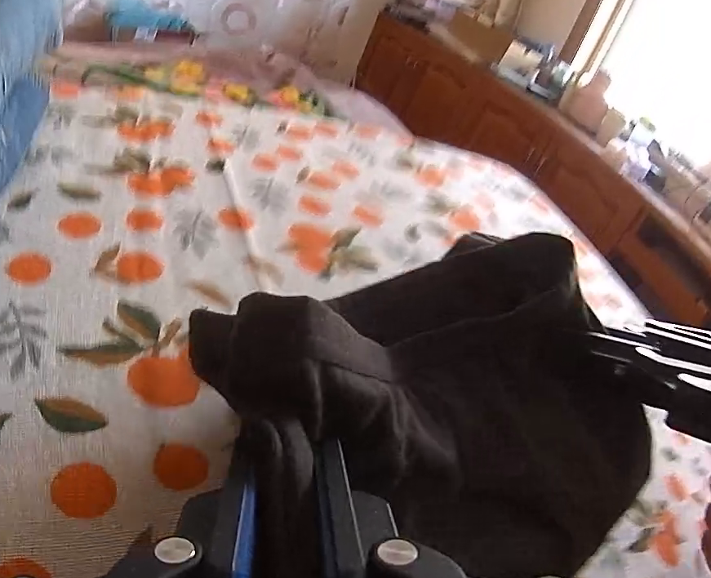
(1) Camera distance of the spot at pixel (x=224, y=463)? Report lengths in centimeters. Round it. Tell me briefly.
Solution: 16 centimetres or so.
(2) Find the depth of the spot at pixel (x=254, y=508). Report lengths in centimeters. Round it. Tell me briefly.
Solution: 9 centimetres, roughly.
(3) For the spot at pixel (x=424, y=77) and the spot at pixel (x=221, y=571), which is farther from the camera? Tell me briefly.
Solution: The spot at pixel (x=424, y=77) is more distant.
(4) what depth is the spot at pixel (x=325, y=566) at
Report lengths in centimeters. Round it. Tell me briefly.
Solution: About 8 centimetres from the camera.
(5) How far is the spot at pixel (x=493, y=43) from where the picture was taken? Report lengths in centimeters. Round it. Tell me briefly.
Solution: Around 175 centimetres.
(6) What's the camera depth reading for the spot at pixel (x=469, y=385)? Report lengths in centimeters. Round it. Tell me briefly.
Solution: Maybe 18 centimetres.
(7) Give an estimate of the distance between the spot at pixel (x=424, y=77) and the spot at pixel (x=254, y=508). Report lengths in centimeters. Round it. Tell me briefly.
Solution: The distance is about 213 centimetres.
